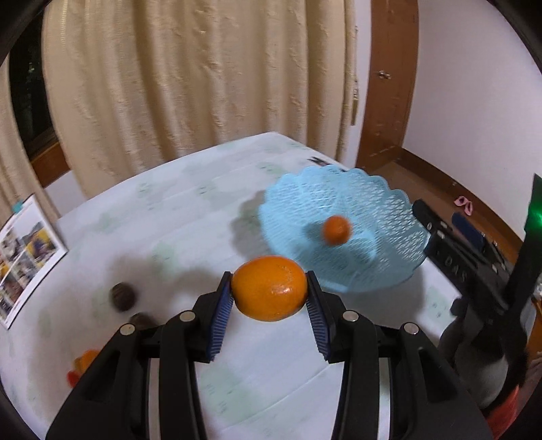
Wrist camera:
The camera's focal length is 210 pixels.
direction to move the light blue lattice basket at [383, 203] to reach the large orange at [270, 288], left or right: left
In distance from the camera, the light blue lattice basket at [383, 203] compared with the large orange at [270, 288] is farther.
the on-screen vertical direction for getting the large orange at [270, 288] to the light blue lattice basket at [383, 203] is up
